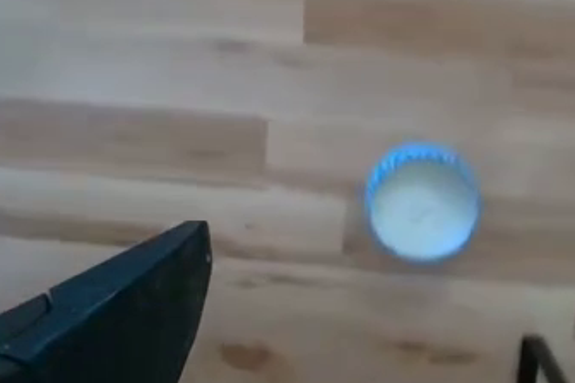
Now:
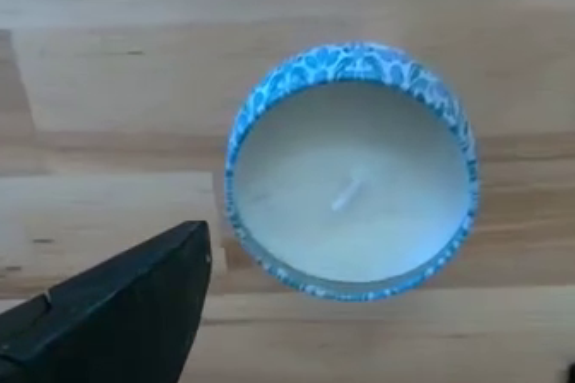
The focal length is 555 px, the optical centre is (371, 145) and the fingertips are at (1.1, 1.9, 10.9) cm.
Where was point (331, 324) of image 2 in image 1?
[390, 293]
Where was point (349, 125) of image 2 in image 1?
[427, 179]
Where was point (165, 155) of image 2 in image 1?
[326, 188]
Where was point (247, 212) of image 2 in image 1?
[374, 213]
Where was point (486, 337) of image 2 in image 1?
[477, 313]
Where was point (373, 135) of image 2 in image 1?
[435, 186]
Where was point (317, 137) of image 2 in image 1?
[412, 182]
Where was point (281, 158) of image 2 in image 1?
[394, 190]
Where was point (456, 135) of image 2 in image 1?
[472, 191]
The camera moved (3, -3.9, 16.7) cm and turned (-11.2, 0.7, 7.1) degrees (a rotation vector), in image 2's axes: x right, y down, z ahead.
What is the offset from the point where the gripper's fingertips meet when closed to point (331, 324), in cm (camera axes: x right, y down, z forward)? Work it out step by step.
Match in image 1: (390, 293)
Lens distortion: small
Corrected for the turn = (390, 293) rotated by (11.2, -0.7, -7.1) degrees = (394, 178)
Parallax in y = 178 - 324 = -146 px
Pixels from centre = 178 - 145 = 33 px
Depth = (focal length * move down - pixels from centre * move ahead) / parallax = (555 * (-3.9) - 33 * 16.7) / (-146) = (-2164.5 - 551.1) / (-146) = -2715.6 / (-146) = 18.6 cm
Right of the camera = (x - centre x) * depth / focal length = (331 - 371) * 18.6 / 555 = -1.3 cm
Down from the camera = (y - centre y) * depth / focal length = (324 - 145) * 18.6 / 555 = 6.0 cm
Offset = (right, down, depth) - fingertips = (-1.3, 6.0, 18.6) - (1.1, 1.9, 10.9) = (-2.4, 4.1, 7.7) cm
Between the fingers? no
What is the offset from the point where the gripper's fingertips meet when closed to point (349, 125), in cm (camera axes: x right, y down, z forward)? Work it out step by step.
Match in image 1: (427, 179)
Lens distortion: small
Corrected for the turn = (427, 179) rotated by (11.2, -0.7, -7.1) degrees = (418, 63)
Parallax in x = 418 - 349 = 69 px
Pixels from centre = 418 - 371 = 47 px
Depth = (focal length * move right - pixels from centre * move ahead) / parallax = (555 * 3 - 47 * 16.7) / 69 = (1665 - 784.9) / 69 = 880.1 / 69 = 12.8 cm
Right of the camera = (x - centre x) * depth / focal length = (349 - 371) * 12.8 / 555 = -0.5 cm
Down from the camera = (y - centre y) * depth / focal length = (125 - 145) * 12.8 / 555 = -0.5 cm
Offset = (right, down, depth) - fingertips = (-0.5, -0.5, 12.8) - (1.1, 1.9, 10.9) = (-1.6, -2.4, 1.9) cm
Between the fingers? no
